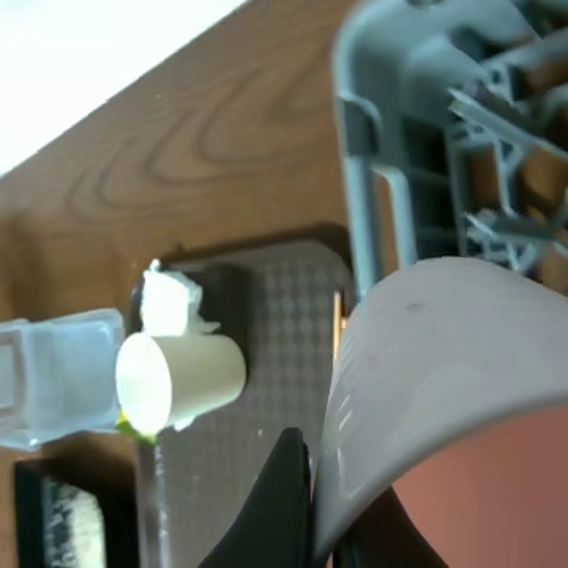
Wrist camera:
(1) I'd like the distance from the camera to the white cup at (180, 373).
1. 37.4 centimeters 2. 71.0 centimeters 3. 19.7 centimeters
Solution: 1
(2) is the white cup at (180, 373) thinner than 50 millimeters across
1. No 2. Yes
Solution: 1
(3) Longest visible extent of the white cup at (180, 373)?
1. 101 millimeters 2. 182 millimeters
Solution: 1
